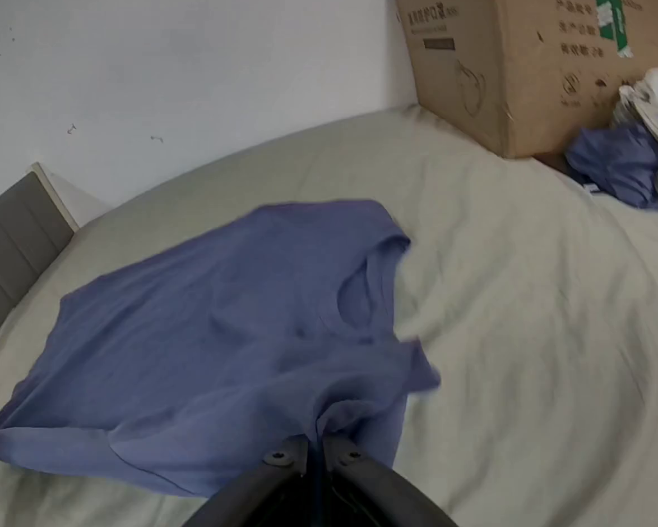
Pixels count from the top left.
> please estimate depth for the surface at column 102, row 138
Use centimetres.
about 98.4 cm
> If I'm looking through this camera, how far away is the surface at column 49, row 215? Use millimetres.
about 1000 mm
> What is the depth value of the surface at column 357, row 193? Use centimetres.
about 52.4 cm
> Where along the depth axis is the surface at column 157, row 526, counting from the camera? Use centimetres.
about 17.2 cm
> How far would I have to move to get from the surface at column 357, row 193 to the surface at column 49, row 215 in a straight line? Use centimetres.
about 131.8 cm
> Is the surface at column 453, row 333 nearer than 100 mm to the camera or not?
no
